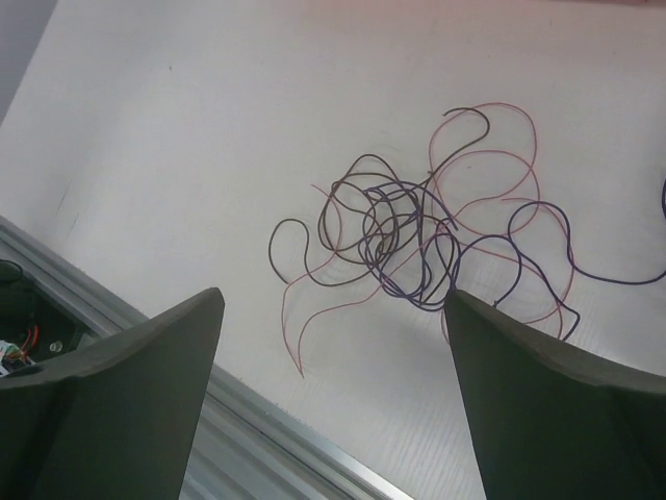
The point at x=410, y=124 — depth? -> 366 mm
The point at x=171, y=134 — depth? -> 475 mm
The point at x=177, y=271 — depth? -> 435 mm
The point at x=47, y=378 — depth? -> 67 mm
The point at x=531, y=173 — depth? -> 320 mm
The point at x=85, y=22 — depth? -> 583 mm
